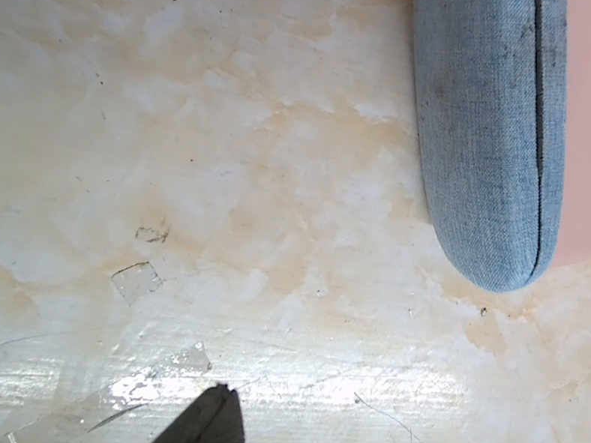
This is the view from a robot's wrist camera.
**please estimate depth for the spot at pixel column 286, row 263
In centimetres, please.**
around 19.9 centimetres

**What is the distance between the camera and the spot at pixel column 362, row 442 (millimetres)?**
around 224 millimetres

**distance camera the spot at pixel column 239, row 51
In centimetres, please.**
around 17.7 centimetres

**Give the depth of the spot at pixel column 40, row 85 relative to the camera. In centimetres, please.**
around 17.0 centimetres

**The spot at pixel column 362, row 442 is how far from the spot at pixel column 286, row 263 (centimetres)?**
around 8.2 centimetres

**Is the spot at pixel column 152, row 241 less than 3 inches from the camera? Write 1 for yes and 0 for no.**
0

